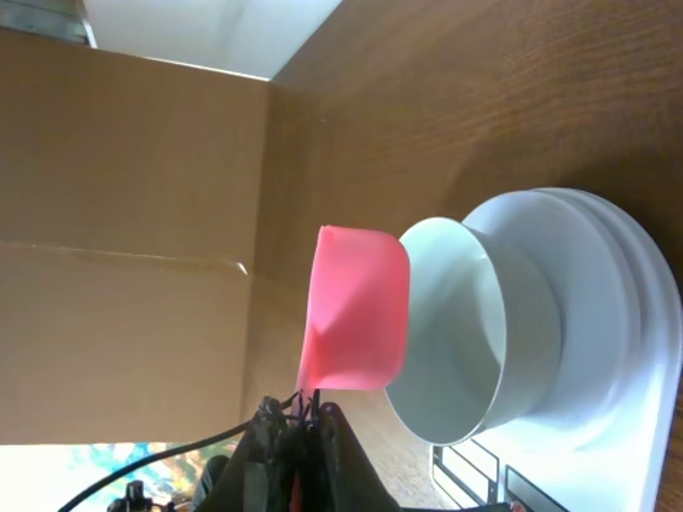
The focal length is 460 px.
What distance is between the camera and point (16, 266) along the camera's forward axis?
84.7 cm

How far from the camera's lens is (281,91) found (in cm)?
92.1

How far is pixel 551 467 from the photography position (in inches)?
9.80

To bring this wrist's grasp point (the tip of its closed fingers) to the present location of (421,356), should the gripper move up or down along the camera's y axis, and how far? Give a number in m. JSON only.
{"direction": "down", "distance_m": 0.030}

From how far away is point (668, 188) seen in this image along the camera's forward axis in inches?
9.05

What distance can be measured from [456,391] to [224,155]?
2.692ft

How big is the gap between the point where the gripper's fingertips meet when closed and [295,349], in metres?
0.633

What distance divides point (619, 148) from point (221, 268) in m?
0.849

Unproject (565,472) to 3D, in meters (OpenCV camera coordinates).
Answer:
(0.113, 0.110, 0.241)

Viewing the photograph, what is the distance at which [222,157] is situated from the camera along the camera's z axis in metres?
0.977

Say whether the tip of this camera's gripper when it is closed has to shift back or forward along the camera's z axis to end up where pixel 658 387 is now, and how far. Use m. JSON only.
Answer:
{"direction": "forward", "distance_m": 0.109}

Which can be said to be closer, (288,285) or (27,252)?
(288,285)

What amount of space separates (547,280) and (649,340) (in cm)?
4.8

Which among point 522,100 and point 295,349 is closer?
point 522,100

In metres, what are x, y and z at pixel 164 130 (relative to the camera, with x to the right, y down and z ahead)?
(-0.367, -0.261, 0.929)

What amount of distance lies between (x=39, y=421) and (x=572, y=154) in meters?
1.027

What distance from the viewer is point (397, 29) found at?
1.615ft

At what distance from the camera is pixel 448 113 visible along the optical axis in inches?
15.63

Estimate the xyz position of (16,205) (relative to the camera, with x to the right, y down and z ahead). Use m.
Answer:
(-0.625, -0.097, 0.840)

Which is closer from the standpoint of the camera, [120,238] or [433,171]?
[433,171]

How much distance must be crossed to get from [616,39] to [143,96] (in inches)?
34.57

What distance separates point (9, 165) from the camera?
0.832 m

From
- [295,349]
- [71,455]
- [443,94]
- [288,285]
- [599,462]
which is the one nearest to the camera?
[599,462]

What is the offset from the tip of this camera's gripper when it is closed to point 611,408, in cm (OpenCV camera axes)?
(12.4, 3.2, 11.4)

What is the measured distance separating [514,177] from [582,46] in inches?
3.35

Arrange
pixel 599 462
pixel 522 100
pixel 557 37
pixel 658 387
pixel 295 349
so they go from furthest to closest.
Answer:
pixel 295 349 → pixel 522 100 → pixel 557 37 → pixel 599 462 → pixel 658 387

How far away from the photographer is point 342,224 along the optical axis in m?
0.587
